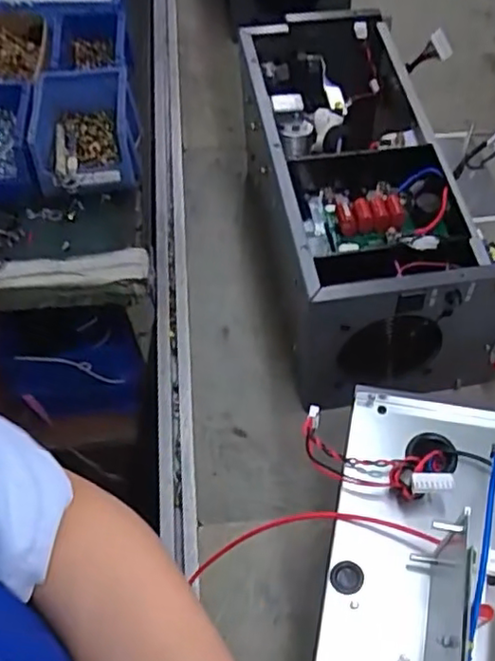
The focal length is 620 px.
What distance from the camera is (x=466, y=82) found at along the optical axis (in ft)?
3.50

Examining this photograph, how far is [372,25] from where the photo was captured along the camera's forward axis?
80.7cm

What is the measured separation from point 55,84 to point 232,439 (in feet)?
1.88

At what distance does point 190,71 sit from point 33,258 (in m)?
0.44

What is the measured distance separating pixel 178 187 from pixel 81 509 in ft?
2.29

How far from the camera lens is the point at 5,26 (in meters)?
1.09

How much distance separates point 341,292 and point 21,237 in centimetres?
48.8

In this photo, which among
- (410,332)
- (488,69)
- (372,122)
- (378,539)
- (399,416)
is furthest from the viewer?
(488,69)

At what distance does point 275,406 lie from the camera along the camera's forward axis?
2.389 feet

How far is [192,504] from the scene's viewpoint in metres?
0.68

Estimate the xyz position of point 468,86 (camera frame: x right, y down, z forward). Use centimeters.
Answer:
(36.9, -38.0, 106.8)

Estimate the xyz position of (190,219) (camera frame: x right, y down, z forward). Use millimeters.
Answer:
(-71, -141, 945)

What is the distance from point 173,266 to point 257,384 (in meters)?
0.23

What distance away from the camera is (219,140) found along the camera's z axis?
1039 millimetres

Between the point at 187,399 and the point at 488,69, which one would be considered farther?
the point at 488,69

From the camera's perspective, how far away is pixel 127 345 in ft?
3.28

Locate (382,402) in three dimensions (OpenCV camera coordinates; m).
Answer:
(0.116, 0.064, 0.514)

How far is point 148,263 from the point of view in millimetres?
852

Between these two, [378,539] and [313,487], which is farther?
[313,487]

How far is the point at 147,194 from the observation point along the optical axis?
94.2 centimetres

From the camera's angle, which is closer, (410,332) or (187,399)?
(410,332)

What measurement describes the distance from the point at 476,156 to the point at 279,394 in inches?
13.89

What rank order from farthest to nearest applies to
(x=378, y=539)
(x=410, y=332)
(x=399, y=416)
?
(x=410, y=332), (x=399, y=416), (x=378, y=539)
